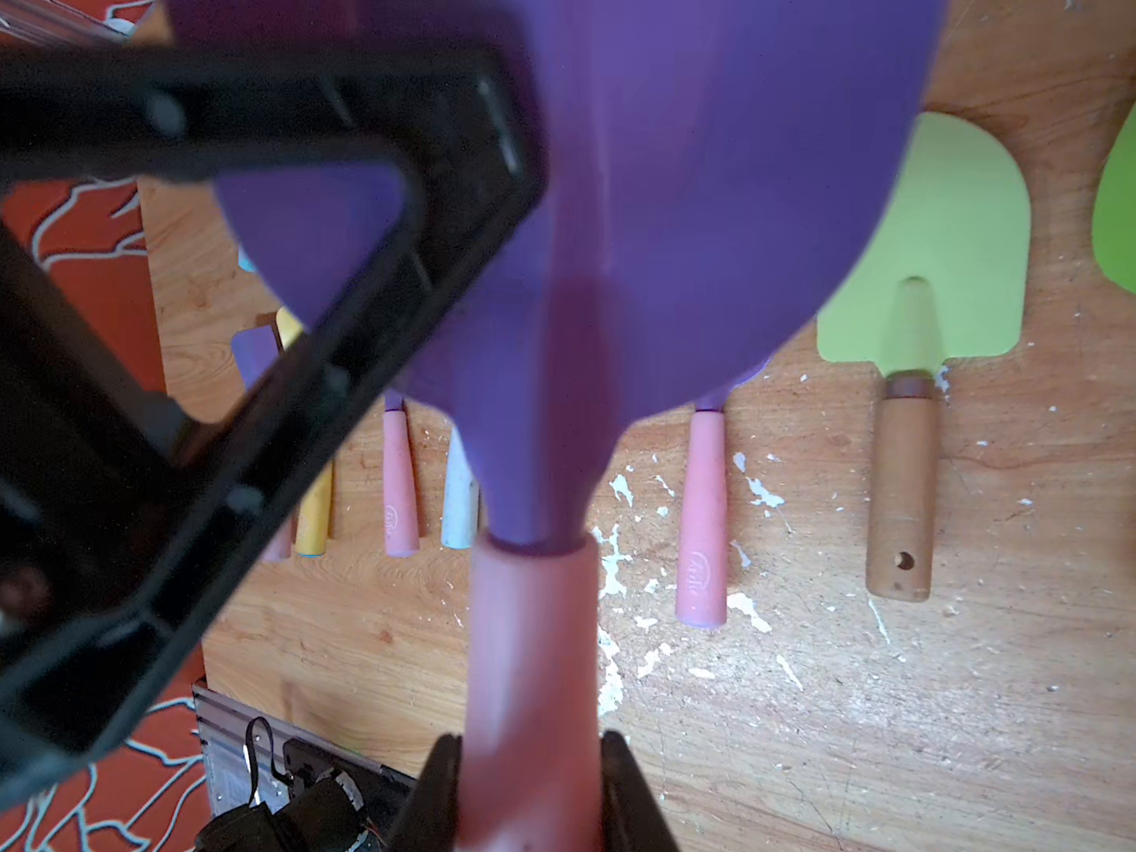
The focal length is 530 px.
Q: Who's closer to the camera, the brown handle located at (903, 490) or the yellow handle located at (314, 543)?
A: It looks like the brown handle is nearer.
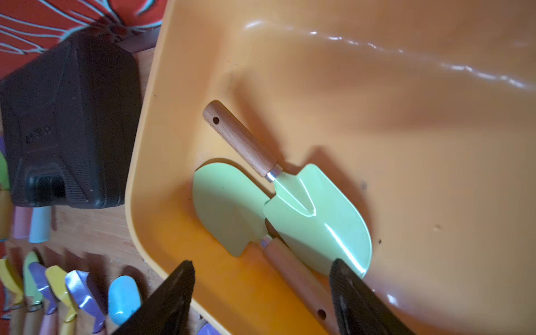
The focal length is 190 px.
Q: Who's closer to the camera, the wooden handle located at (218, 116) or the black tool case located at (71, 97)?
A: It looks like the wooden handle is nearer.
